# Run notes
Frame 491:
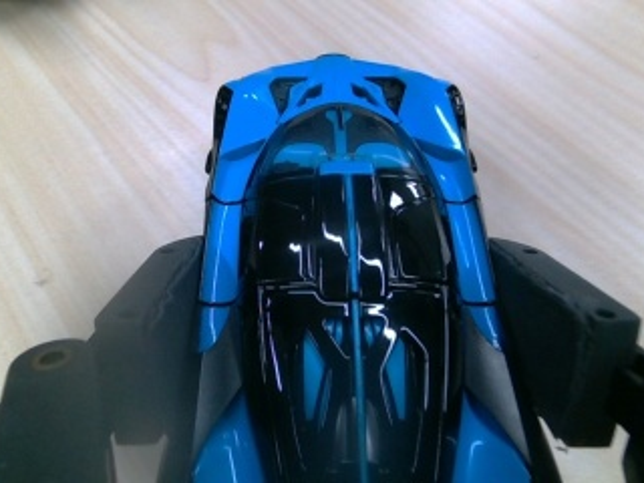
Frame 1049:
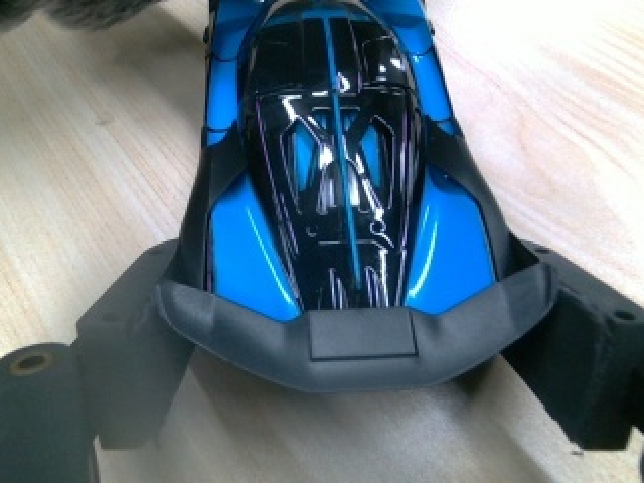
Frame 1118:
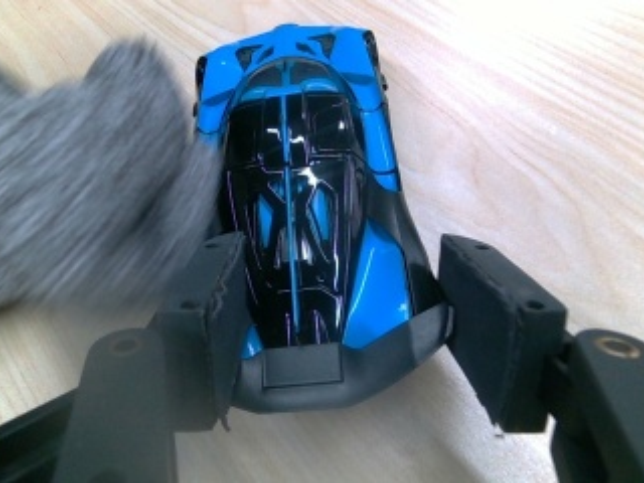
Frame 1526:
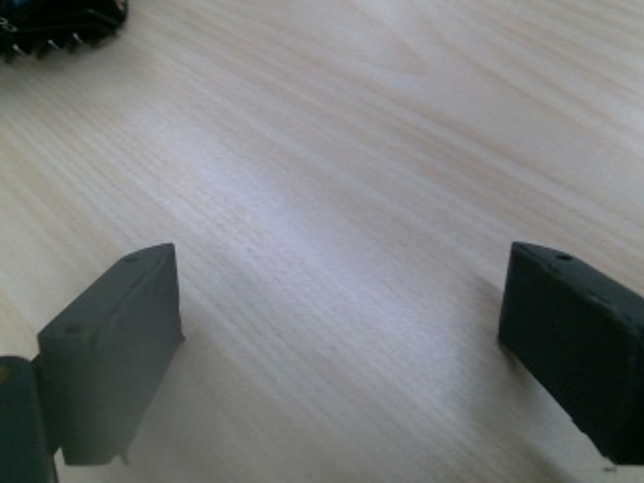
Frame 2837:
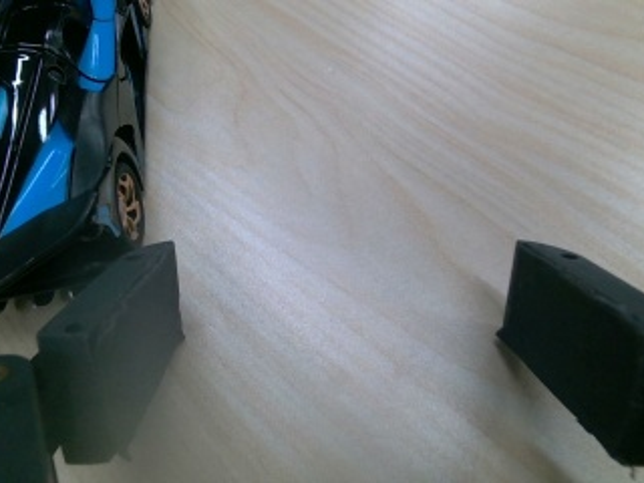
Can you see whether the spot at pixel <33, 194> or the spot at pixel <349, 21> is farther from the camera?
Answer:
The spot at pixel <349, 21>.
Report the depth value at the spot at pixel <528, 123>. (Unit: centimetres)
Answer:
Roughly 13.6cm.
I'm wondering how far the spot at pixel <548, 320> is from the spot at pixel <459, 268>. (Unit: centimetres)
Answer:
Roughly 3.5cm.
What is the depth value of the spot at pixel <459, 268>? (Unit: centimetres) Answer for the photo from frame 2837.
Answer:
Roughly 11.1cm.
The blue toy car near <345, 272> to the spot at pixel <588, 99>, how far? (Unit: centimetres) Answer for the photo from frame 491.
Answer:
Roughly 14.7cm.
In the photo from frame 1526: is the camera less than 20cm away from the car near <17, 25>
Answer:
Yep.
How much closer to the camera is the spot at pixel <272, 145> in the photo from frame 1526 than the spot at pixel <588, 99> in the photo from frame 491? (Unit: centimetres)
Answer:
4.0cm.
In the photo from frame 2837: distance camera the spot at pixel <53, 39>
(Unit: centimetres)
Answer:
Roughly 10.6cm.
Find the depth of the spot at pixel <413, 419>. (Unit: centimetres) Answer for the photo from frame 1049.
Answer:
Roughly 9.7cm.
